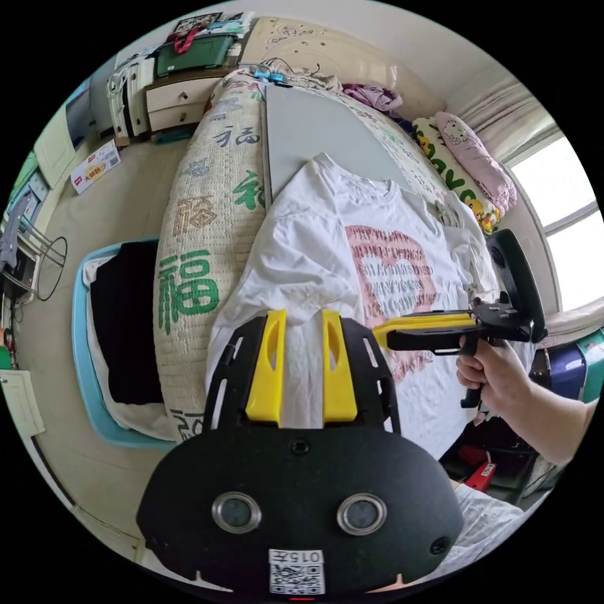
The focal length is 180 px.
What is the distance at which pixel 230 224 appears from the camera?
19.3 centimetres

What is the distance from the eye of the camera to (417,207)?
0.334 meters

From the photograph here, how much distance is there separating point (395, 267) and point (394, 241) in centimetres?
5.1

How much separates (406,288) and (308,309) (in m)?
0.176

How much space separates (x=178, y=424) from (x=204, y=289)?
15.0 centimetres

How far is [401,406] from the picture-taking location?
19.7cm

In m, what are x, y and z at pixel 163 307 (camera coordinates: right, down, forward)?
(-0.152, -0.001, 0.157)

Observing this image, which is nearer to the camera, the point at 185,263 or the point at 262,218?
the point at 185,263

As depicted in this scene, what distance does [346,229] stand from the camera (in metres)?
0.234

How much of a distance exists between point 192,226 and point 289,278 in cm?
14.4

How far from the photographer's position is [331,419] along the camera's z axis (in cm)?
6.0

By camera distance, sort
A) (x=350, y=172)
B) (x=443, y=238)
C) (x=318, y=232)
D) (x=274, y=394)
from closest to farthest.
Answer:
(x=274, y=394) < (x=318, y=232) < (x=350, y=172) < (x=443, y=238)

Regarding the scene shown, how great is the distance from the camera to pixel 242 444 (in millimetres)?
45

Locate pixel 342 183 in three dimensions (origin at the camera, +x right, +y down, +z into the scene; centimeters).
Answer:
(6.7, -21.6, 25.8)

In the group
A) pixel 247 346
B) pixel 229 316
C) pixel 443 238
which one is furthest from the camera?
pixel 443 238

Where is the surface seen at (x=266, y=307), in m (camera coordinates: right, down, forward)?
(-0.034, -0.001, 0.158)

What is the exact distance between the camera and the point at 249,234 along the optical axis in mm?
197

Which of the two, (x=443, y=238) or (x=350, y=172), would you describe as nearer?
(x=350, y=172)

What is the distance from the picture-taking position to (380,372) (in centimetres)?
7.6

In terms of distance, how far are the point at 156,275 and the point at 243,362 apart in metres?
0.192

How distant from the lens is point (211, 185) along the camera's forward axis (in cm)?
19.9

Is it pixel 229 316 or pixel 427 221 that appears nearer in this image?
pixel 229 316

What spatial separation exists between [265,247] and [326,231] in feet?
0.257
